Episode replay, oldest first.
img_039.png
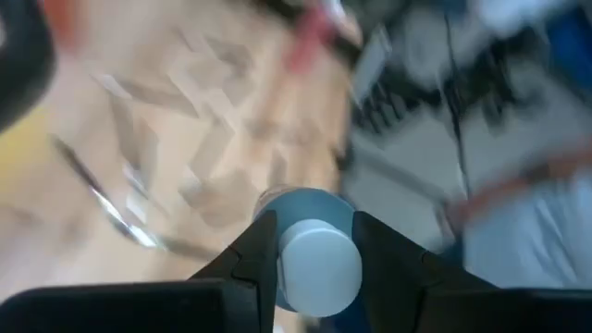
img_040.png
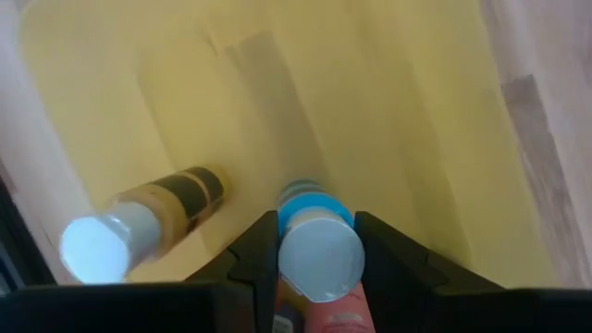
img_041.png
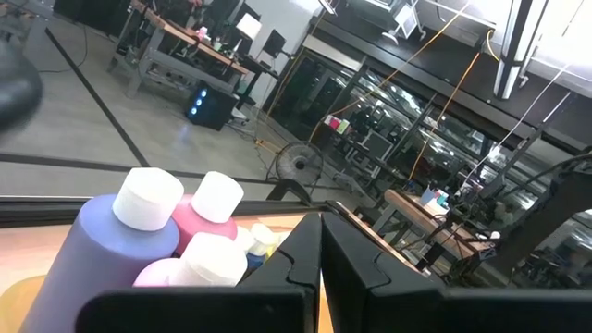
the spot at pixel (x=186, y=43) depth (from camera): 342 cm
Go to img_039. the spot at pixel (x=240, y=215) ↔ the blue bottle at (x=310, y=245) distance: 38 cm
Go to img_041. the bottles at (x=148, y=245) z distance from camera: 14 cm
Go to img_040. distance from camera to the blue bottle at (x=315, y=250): 9 cm
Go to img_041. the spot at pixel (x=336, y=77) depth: 485 cm
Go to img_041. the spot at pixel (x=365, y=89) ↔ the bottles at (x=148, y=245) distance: 481 cm
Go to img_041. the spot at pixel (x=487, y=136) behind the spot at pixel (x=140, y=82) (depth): 56 cm
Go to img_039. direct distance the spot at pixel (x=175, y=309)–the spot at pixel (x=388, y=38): 74 cm
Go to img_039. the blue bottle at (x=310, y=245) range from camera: 9 cm
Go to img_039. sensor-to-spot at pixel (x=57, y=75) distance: 42 cm
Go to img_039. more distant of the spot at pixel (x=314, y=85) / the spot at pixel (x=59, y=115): the spot at pixel (x=314, y=85)
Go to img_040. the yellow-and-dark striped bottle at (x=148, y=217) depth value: 12 cm
